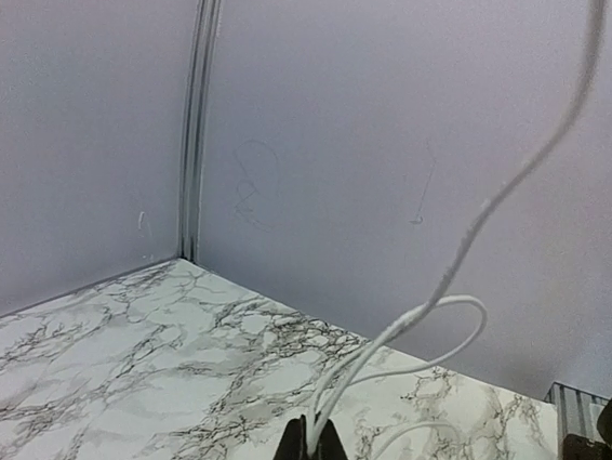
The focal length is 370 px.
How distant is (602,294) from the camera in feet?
1.23

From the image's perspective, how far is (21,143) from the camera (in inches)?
15.90

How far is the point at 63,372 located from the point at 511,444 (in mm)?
519

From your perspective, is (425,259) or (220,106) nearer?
(425,259)

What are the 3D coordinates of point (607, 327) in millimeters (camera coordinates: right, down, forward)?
(419, 130, 375)

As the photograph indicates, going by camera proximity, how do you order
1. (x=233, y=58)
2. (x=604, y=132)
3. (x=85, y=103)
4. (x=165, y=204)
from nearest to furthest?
(x=604, y=132)
(x=85, y=103)
(x=233, y=58)
(x=165, y=204)

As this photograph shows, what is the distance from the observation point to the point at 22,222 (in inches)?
17.02

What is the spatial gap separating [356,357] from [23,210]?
522 millimetres

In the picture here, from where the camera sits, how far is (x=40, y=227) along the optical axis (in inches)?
18.16

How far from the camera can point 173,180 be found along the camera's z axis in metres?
0.68

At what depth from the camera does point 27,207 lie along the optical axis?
436mm

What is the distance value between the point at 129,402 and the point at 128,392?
17 mm

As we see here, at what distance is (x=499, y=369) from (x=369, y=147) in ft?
1.27

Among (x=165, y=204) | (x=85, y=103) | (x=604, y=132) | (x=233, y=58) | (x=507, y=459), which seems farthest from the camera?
(x=165, y=204)

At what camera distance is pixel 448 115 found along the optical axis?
45.1 cm

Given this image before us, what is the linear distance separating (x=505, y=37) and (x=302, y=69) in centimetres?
31.3

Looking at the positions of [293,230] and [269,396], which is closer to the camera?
[269,396]

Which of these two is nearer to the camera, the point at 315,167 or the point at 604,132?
the point at 604,132

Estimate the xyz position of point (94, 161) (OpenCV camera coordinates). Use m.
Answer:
(-0.345, -0.114, 0.522)

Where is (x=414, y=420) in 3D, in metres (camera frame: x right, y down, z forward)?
(0.120, 0.209, 0.353)

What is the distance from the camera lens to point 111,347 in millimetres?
404

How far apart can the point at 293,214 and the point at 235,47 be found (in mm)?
330

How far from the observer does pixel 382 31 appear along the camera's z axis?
0.47 metres
